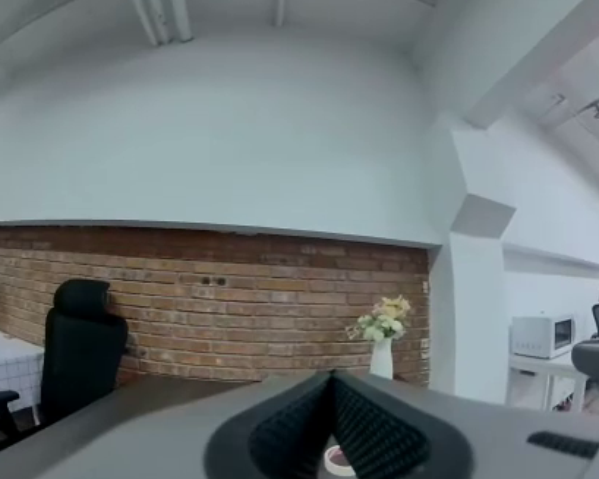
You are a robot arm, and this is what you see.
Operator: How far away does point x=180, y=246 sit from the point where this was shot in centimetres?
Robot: It's roughly 98.7 centimeters from the lens.
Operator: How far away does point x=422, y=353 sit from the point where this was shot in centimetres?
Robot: It's roughly 95.7 centimeters from the lens.
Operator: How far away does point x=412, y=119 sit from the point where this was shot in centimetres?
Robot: It's roughly 123.0 centimeters from the lens.
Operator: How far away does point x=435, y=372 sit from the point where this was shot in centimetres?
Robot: It's roughly 88.4 centimeters from the lens.
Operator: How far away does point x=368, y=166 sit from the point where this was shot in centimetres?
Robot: It's roughly 106.6 centimeters from the lens.
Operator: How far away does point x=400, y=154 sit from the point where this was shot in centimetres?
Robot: It's roughly 112.3 centimeters from the lens.
